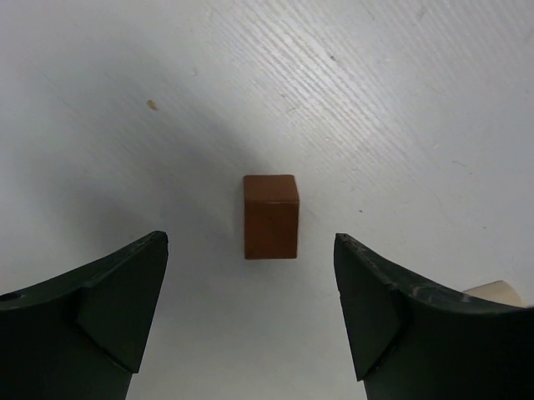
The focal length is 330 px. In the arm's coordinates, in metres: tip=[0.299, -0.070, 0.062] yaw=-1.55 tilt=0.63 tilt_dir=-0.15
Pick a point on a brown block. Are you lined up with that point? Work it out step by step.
Brown block: pixel (271, 195)
Spot straight below the gripper: (244, 220)
Error right in the image ≈ 0.015 m
Error up in the image ≈ 0.014 m
Image right, in the arm's axes = (cos(yaw), sin(yaw)) = (cos(-1.55), sin(-1.55)) = (0.021, -1.000)
Image up, in the arm's axes = (-sin(yaw), cos(yaw)) = (1.000, 0.021)
Move = error right × image right + error up × image up = 0.015 × (0.021, -1.000) + 0.014 × (1.000, 0.021) = (0.014, -0.015) m
Target = tip + move = (0.299, -0.070) + (0.014, -0.015) = (0.313, -0.085) m
Distance to move = √(0.014² + (-0.015)²) = 0.021 m
Lined up (within 0.02 m)? 0.021 ≥ 0.02, so no
